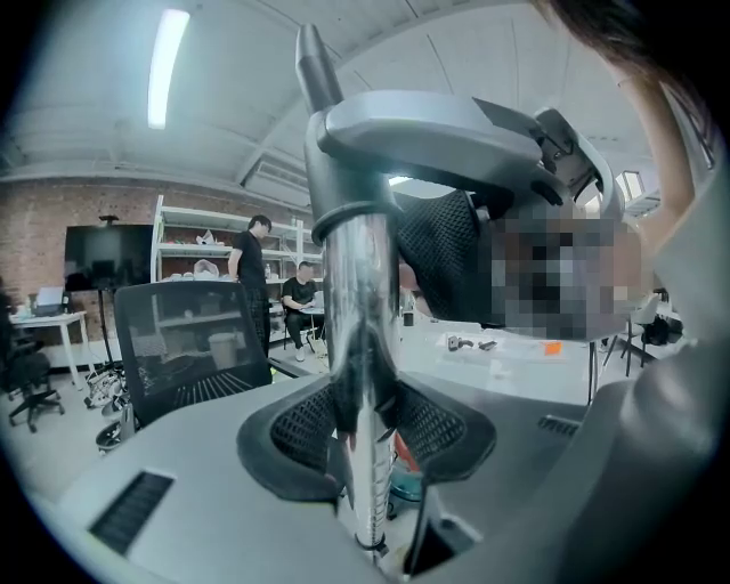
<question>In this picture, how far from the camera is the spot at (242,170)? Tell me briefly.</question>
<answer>I'd say 2.16 metres.</answer>
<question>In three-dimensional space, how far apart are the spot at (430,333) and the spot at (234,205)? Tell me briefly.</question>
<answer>Close to 4.38 metres.</answer>
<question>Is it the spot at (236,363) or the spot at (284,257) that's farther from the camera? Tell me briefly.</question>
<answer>The spot at (284,257) is deeper.</answer>
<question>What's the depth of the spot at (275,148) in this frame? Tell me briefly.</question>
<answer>Around 2.05 metres.</answer>
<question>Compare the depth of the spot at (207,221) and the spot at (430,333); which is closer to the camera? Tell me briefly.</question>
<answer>The spot at (207,221) is closest.</answer>
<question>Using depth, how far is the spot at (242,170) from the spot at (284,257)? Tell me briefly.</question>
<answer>1.71 metres</answer>
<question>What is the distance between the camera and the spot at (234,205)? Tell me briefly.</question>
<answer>Depth: 2.50 metres.</answer>
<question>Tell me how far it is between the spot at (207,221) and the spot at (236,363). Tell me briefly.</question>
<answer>It's about 2.57 metres.</answer>
